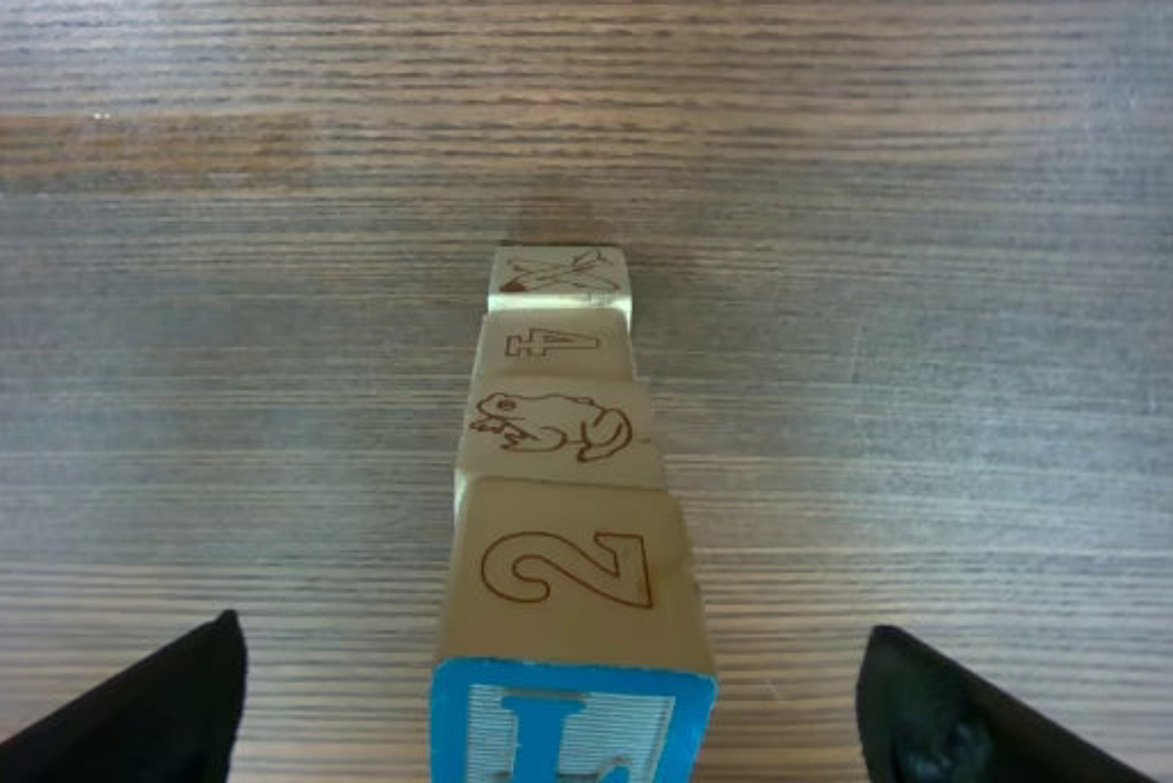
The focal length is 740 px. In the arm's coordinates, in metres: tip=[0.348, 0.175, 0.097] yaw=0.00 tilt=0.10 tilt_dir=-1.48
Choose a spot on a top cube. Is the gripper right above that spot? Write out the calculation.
Top cube: at (551, 277)
Spot straight below the gripper: (550, 660)
Offset right in the image ≈ 0.000 m
Offset up in the image ≈ 0.018 m
Image right, in the arm's axes = (cos(yaw), sin(yaw)) = (cos(0.00), sin(0.00)) = (1.000, 0.000)
Image up, in the arm's axes = (-sin(yaw), cos(yaw)) = (0.000, 1.000)
Move = offset right × image right + offset up × image up = 0.000 × (1.000, 0.000) + 0.018 × (0.000, 1.000) = (0.000, 0.018) m
Target = tip + move = (0.348, 0.175) + (0.000, 0.018) = (0.348, 0.193) m
Distance to move = √(0.000² + 0.018²) = 0.018 m
Lined up (within 0.02 m)? 0.018 < 0.02, so yes
